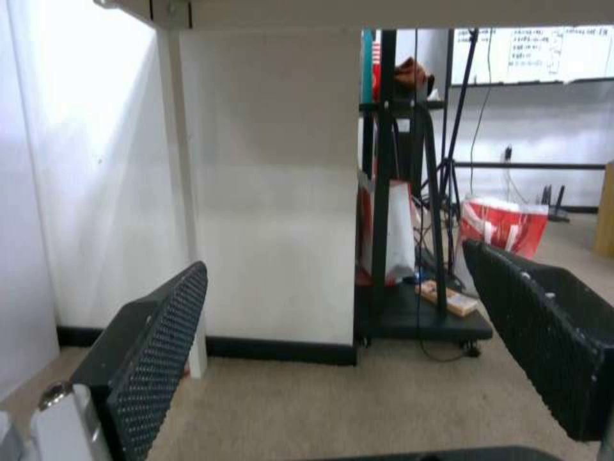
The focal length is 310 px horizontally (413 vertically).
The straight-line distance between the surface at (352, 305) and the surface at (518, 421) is 43.3 centimeters.
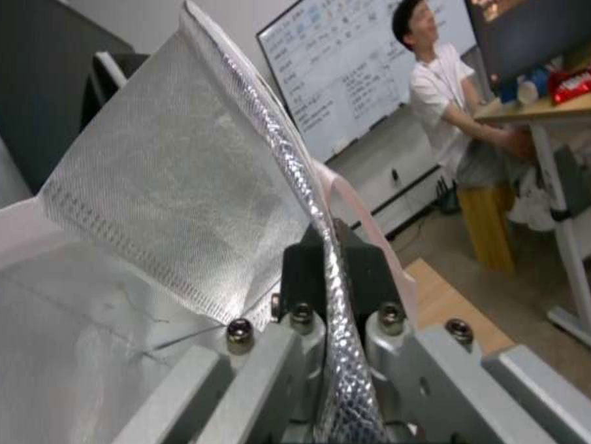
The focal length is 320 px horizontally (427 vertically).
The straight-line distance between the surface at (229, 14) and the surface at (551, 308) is 235.5 centimeters.
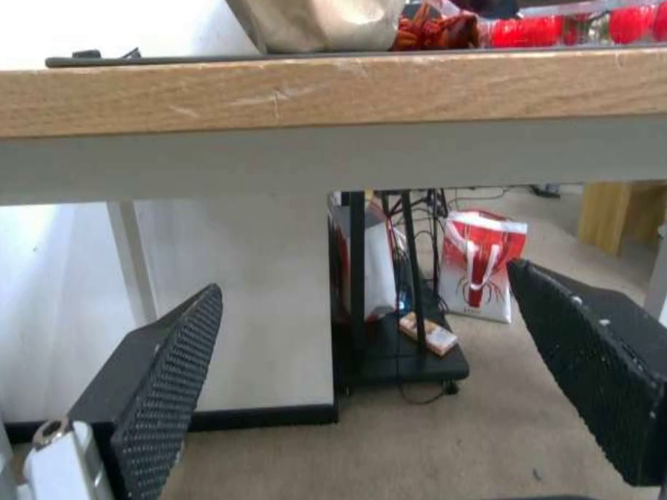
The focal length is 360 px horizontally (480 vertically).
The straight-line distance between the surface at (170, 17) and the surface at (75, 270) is 51.3 centimeters.
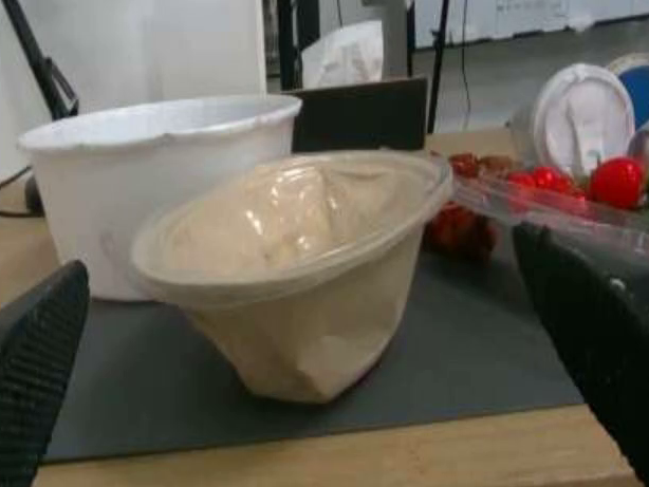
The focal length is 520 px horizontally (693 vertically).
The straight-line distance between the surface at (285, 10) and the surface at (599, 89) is 81.2 centimeters.
